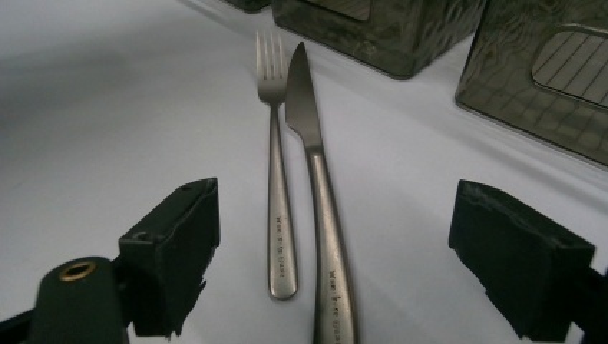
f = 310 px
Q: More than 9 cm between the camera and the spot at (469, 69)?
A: Yes
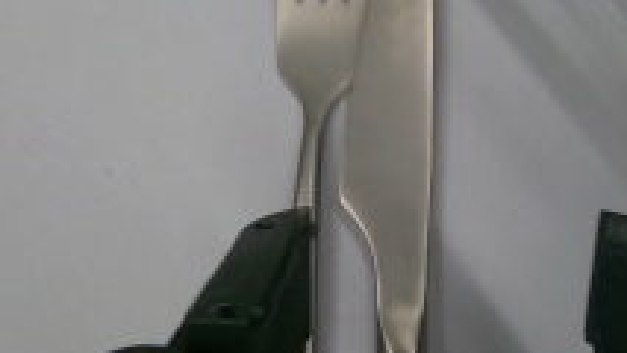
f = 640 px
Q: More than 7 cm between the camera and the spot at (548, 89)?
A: Yes
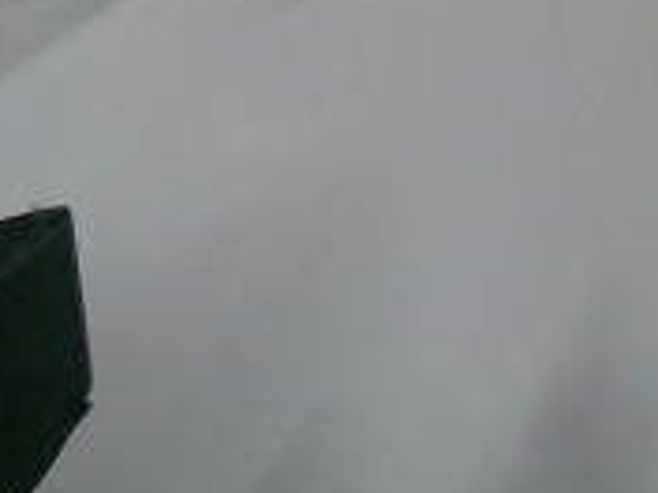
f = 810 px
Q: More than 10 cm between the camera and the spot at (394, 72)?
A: Yes
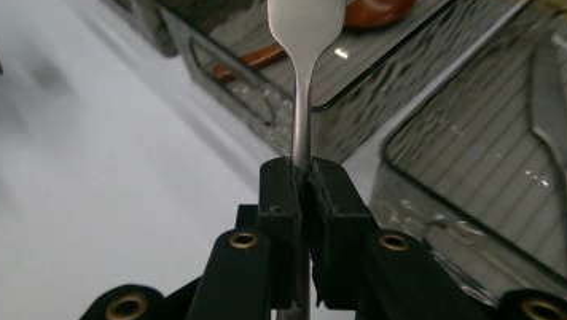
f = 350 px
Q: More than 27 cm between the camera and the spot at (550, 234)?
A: No
